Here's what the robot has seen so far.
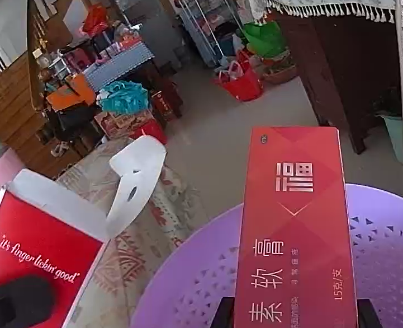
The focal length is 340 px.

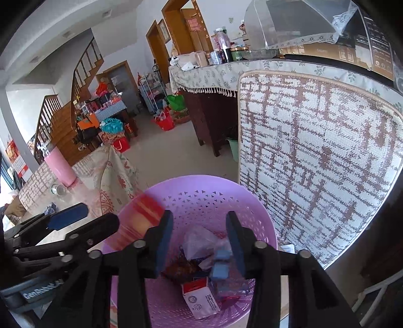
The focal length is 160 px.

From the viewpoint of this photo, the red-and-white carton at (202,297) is 0.2 metres away.
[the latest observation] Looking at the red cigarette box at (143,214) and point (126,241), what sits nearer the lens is point (126,241).
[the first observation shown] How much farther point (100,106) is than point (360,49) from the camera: 1.5 metres.
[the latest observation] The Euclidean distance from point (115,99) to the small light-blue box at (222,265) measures 3.1 metres.
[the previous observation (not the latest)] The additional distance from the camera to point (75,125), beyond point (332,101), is 1.3 metres.
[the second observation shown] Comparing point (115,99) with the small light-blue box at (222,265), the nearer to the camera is the small light-blue box at (222,265).
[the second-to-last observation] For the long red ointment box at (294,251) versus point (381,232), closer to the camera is the long red ointment box at (294,251).
